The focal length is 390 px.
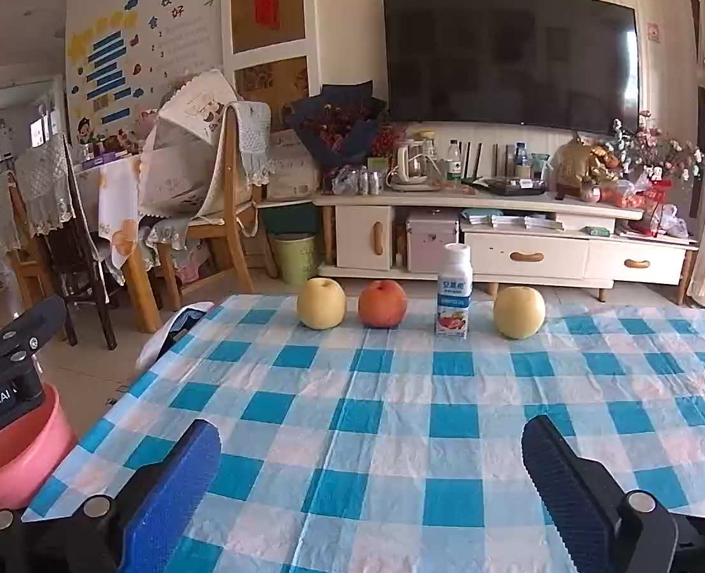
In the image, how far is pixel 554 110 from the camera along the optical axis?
1517 millimetres

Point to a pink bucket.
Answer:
(16, 460)

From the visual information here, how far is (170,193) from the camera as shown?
62.39 inches

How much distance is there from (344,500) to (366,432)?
0.314 feet

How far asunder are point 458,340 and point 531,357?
11.4 centimetres

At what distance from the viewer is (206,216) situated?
5.279 feet

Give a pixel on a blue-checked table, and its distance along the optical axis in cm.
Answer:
(436, 467), 35.2 cm

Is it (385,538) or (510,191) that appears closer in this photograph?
(385,538)

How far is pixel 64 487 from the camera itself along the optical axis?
0.317 metres

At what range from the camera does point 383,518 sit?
0.992 ft

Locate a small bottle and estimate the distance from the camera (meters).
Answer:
[455, 291], 0.543 meters

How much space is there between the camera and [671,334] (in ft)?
1.662

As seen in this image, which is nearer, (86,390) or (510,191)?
(86,390)

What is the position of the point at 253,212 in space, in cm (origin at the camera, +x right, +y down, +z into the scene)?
(-49.0, -37.0, 187.8)

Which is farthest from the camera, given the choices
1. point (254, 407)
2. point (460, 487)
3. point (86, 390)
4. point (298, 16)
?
point (298, 16)

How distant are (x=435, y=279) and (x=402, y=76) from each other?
3.146 feet

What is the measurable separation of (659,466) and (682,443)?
2.29 inches

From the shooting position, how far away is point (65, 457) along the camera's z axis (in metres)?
0.353

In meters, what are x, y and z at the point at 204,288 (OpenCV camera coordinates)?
(-0.801, 0.003, 2.011)

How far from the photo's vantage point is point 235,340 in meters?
0.615
